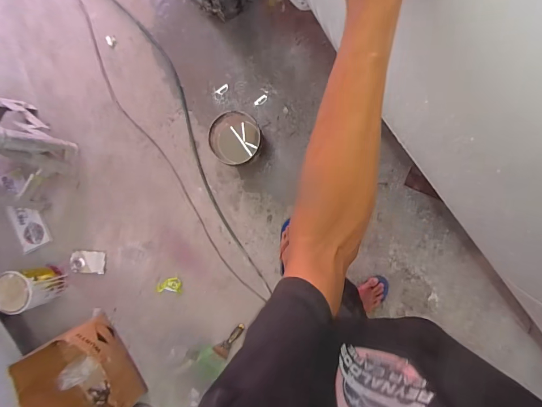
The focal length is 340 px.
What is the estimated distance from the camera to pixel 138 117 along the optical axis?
1576 mm

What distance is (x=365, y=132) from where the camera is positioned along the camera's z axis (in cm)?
31.8

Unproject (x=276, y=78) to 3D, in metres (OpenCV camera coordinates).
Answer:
(0.027, -0.553, 1.491)

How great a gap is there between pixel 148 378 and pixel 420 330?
54.69 inches

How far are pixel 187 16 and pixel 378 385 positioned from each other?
167.2 centimetres

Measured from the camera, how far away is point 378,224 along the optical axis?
4.688 ft

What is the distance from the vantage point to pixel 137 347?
1544 mm

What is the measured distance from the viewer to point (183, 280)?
1541 millimetres

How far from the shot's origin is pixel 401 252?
55.12 inches

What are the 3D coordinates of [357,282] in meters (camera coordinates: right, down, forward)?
(0.364, 0.330, 1.405)

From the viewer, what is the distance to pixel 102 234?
5.190ft

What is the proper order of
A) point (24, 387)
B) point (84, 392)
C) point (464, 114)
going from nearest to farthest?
point (464, 114), point (24, 387), point (84, 392)

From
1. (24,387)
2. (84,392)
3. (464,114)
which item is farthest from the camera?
(84,392)

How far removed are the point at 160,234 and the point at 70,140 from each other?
2.180 feet

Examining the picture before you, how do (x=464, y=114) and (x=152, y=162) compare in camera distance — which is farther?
(x=152, y=162)

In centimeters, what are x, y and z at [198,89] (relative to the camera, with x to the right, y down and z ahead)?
(-32.9, -51.9, 155.1)

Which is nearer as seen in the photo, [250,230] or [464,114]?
[464,114]

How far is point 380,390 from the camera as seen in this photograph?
277mm

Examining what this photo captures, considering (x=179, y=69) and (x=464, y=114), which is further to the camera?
(x=179, y=69)

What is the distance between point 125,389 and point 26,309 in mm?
522

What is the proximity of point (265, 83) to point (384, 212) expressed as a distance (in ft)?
2.541

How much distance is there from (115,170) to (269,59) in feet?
2.869

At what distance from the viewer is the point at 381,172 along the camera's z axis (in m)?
1.382
